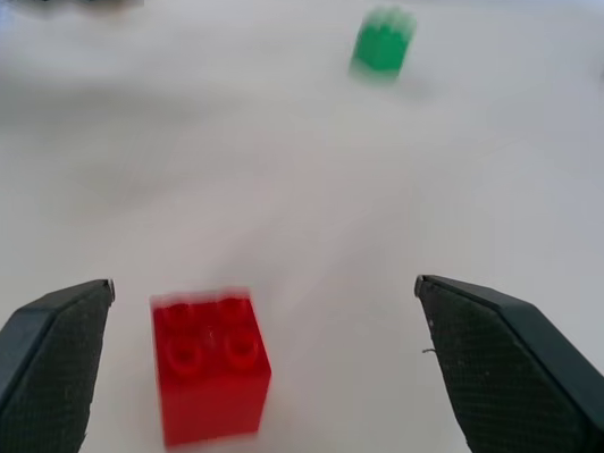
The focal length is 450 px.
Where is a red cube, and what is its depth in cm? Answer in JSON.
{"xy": [214, 368], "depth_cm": 12.7}
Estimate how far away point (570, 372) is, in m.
0.062
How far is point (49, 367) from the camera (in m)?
0.068
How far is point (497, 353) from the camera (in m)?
0.073
